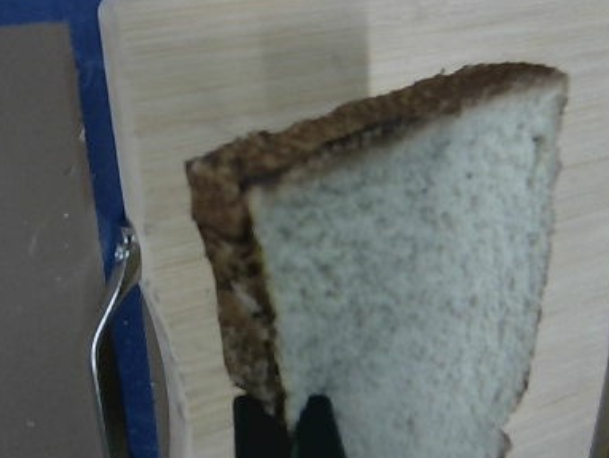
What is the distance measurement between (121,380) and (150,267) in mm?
43

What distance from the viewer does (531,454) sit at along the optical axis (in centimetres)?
30.3

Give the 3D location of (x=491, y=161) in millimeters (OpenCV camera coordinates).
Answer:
(41, -15, 170)

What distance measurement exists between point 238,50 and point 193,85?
0.016 m

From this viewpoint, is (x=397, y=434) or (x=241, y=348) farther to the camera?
(x=397, y=434)

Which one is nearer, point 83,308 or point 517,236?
point 517,236

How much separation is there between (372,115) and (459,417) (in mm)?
79

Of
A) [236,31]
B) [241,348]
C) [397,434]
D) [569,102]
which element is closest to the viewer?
[241,348]

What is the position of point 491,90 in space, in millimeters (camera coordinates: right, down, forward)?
(42, -31, 169)

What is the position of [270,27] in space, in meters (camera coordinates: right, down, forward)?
(-0.009, -0.055, 0.199)

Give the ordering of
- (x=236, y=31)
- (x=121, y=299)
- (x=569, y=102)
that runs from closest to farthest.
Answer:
(x=236, y=31) < (x=121, y=299) < (x=569, y=102)

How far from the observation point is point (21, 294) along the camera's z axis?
204 mm

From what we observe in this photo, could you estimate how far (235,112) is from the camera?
0.202 metres

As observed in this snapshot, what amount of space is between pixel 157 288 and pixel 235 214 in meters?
0.083

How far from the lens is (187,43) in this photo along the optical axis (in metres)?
0.190

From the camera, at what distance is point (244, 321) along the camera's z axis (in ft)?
0.475

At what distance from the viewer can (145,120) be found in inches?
7.52

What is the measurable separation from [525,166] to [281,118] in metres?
0.067

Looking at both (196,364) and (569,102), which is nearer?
(196,364)

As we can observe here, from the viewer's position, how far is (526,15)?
0.235m

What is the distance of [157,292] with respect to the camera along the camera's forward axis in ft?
0.684

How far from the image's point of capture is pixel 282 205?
0.442 feet

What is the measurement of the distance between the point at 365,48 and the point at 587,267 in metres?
0.127
